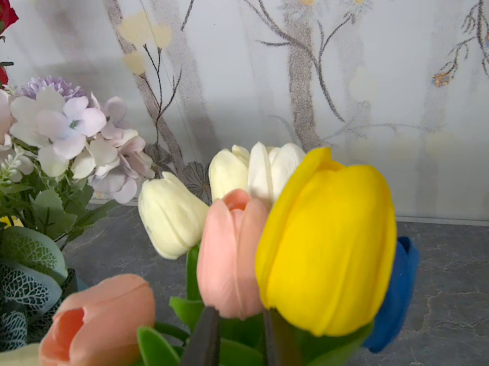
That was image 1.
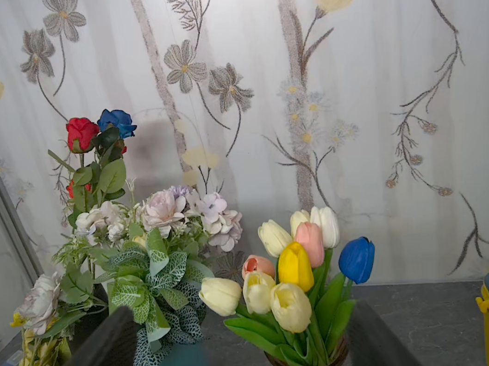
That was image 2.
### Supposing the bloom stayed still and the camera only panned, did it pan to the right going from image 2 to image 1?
yes

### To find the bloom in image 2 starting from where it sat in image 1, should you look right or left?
right

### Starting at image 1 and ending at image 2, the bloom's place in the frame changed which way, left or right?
right

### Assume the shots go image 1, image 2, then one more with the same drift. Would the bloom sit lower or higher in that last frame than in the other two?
lower

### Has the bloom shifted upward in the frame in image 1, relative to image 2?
yes

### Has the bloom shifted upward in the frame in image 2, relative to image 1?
no

